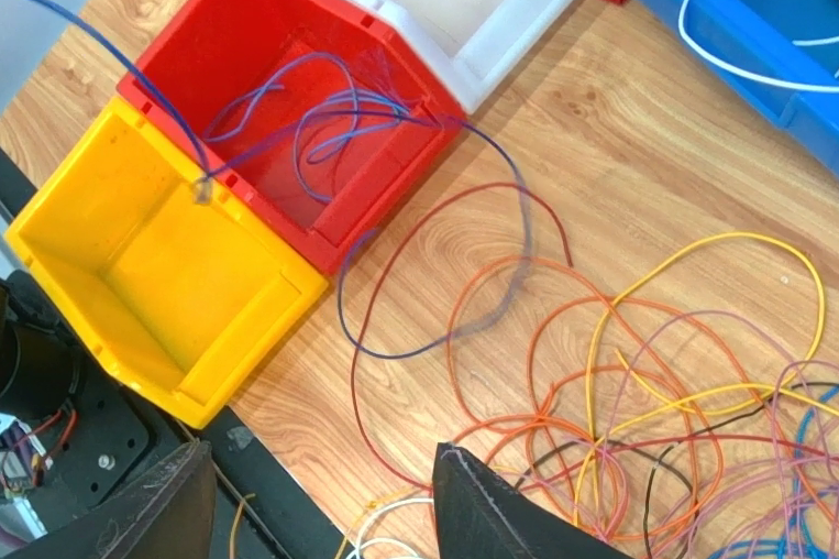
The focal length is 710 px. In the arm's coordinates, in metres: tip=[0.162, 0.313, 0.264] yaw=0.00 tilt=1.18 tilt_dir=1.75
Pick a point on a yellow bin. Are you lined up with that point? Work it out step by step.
Yellow bin: at (168, 273)
Spot straight below the gripper: (515, 523)
Error right in the image ≈ -0.225 m
Error up in the image ≈ 0.179 m
Image right, in the arm's axes = (cos(yaw), sin(yaw)) = (cos(0.00), sin(0.00)) = (1.000, 0.000)
Image up, in the arm's axes = (-sin(yaw), cos(yaw)) = (0.000, 1.000)
Move = error right × image right + error up × image up = -0.225 × (1.000, 0.000) + 0.179 × (0.000, 1.000) = (-0.225, 0.179) m
Goal = tip + move = (0.162, 0.313) + (-0.225, 0.179) = (-0.063, 0.492) m
Length of the move = √((-0.225)² + 0.179²) = 0.288 m
Lined up (within 0.02 m)? 0.288 ≥ 0.02, so no
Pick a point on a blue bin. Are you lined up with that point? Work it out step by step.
Blue bin: at (750, 23)
Spot straight below the gripper: (515, 523)
Error right in the image ≈ 0.131 m
Error up in the image ≈ 0.212 m
Image right, in the arm's axes = (cos(yaw), sin(yaw)) = (cos(0.00), sin(0.00)) = (1.000, 0.000)
Image up, in the arm's axes = (-sin(yaw), cos(yaw)) = (0.000, 1.000)
Move = error right × image right + error up × image up = 0.131 × (1.000, 0.000) + 0.212 × (0.000, 1.000) = (0.131, 0.212) m
Goal = tip + move = (0.162, 0.313) + (0.131, 0.212) = (0.293, 0.525) m
Length of the move = √(0.131² + 0.212²) = 0.249 m
Lined up (within 0.02 m)? 0.249 ≥ 0.02, so no
